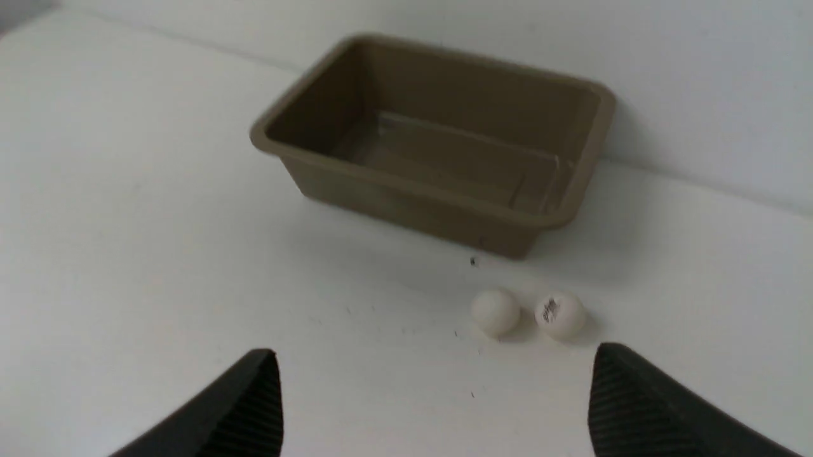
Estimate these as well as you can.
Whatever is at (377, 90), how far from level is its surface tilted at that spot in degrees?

82

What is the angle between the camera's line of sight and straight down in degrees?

43

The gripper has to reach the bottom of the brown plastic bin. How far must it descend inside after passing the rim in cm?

9.2

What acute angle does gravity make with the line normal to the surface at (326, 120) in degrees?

76

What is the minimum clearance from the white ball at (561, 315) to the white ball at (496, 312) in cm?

1.2

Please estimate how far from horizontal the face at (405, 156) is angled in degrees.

0

